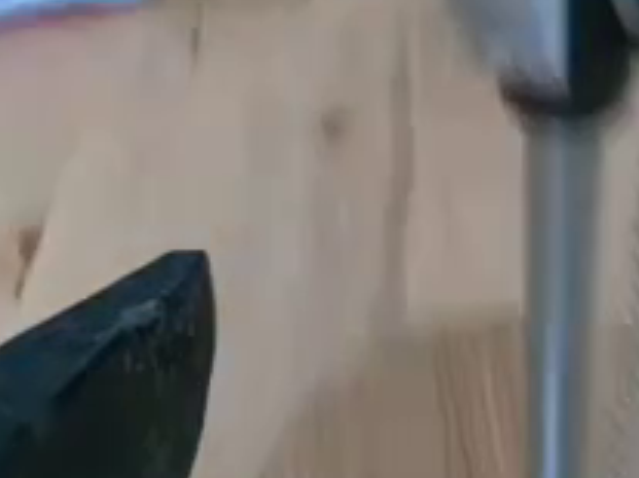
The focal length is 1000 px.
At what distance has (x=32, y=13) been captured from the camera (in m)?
0.487

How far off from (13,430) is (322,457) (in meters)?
0.221

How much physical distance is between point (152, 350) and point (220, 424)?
0.699ft

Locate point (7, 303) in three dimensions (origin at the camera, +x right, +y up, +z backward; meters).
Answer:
(-0.102, -0.020, -0.346)

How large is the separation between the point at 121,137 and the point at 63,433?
0.340 meters

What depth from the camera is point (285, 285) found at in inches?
13.12

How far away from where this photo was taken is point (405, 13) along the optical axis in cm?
44.5

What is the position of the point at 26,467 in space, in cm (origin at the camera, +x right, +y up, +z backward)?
(-1.9, -1.5, -7.0)

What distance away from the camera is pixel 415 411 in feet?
0.951

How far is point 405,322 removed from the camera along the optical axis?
315 mm

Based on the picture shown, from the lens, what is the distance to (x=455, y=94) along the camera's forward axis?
395mm

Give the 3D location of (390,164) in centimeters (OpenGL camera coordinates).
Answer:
(2.7, 2.8, -36.9)

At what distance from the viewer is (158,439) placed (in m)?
0.092

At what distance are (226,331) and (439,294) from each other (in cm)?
6.8

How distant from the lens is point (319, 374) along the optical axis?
1.001 ft

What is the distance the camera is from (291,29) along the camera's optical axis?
44.6cm
